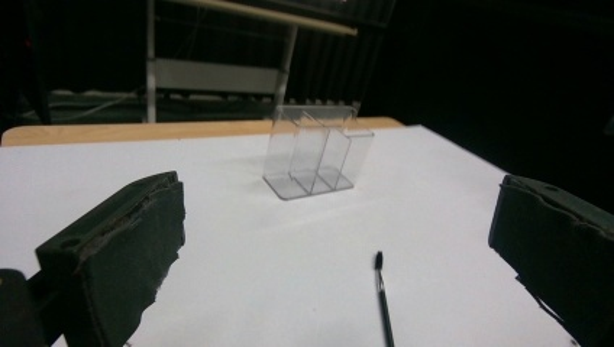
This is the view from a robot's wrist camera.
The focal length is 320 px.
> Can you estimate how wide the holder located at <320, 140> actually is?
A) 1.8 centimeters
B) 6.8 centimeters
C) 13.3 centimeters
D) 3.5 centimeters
C
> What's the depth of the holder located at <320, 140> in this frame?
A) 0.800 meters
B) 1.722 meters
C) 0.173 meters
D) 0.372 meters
D
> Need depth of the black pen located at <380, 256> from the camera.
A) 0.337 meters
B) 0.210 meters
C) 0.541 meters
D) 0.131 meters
A
